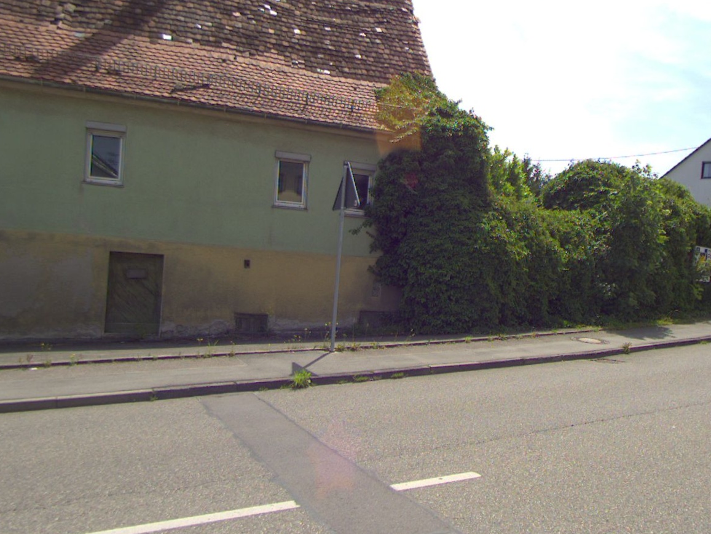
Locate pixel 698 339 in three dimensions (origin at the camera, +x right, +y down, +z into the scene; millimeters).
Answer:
(7889, 1594, 13458)

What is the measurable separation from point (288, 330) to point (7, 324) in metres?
5.57

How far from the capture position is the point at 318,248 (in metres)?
14.1

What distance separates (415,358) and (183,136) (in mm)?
7131

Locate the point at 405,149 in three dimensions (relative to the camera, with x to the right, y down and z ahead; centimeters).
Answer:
(117, -260, 1388)

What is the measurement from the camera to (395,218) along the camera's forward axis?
46.1 ft

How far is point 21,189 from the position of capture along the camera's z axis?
40.8ft

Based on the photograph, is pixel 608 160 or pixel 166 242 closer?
pixel 166 242

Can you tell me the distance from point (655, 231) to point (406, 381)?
1173cm

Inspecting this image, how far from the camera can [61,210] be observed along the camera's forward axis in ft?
41.4

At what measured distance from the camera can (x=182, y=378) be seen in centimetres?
785

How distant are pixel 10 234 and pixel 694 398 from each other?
40.3ft

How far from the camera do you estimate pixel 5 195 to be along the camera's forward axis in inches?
486

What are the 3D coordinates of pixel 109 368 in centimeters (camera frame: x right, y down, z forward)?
(-322, 128, 814)

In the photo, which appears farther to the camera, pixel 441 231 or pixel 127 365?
pixel 441 231

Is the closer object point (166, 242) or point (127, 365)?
point (127, 365)

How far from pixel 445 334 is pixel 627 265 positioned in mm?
6500

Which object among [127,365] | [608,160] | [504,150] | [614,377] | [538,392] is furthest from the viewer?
[504,150]

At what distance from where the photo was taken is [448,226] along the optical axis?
13.4m

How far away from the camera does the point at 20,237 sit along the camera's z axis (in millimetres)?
12376

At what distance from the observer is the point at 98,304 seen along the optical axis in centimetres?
1281

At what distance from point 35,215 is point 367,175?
7.04 m

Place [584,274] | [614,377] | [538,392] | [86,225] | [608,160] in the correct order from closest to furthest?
[538,392], [614,377], [86,225], [584,274], [608,160]
